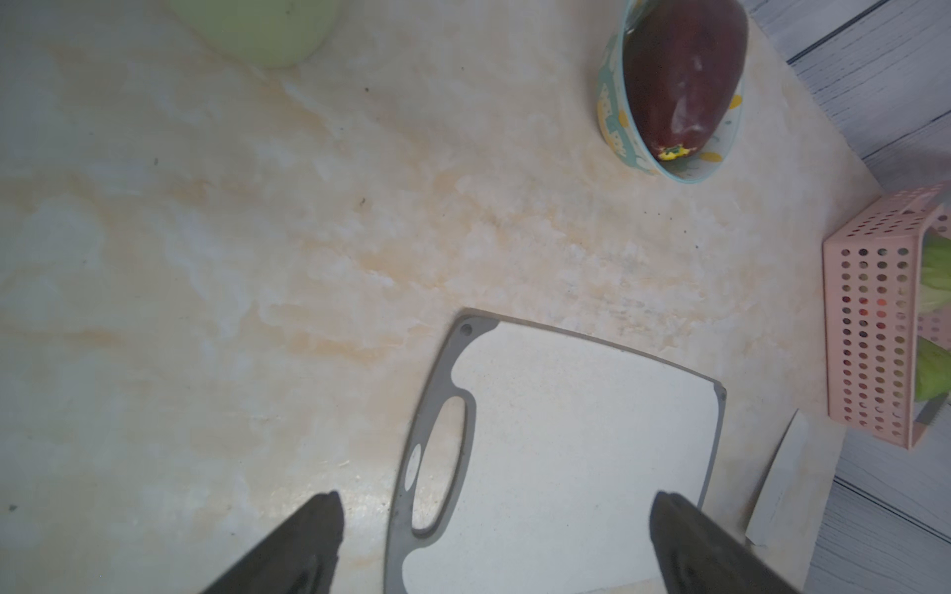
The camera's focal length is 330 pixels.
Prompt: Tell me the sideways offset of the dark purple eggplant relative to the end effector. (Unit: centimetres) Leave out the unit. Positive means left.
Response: -11.4

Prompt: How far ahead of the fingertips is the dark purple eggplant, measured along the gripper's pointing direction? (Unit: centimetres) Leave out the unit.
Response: 16.9

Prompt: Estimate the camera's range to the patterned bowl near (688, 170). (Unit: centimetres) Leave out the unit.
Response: 23.7

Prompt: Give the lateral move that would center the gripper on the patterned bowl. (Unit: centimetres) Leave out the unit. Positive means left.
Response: -14.6

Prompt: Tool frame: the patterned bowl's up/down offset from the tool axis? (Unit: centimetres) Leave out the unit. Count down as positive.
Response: -6.4

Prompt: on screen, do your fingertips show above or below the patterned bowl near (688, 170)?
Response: below

